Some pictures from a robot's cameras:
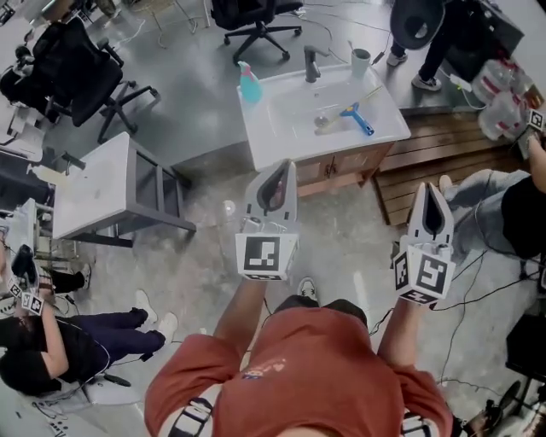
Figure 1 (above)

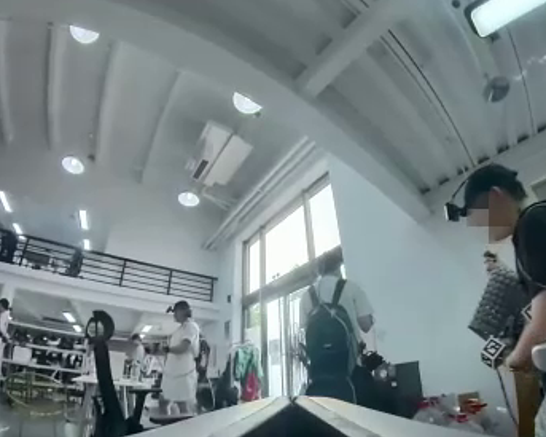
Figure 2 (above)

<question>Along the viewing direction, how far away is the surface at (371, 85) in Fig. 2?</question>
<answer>1.72 m</answer>
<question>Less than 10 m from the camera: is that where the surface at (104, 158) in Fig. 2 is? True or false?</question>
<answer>true</answer>
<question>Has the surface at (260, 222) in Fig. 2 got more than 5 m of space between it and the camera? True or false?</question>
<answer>true</answer>
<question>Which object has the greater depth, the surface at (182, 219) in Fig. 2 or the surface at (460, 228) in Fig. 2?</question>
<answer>the surface at (182, 219) in Fig. 2</answer>
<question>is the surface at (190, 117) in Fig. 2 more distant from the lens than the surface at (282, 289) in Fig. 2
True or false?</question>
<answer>true</answer>
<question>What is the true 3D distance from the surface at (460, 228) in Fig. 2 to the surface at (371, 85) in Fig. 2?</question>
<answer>1.81 m</answer>
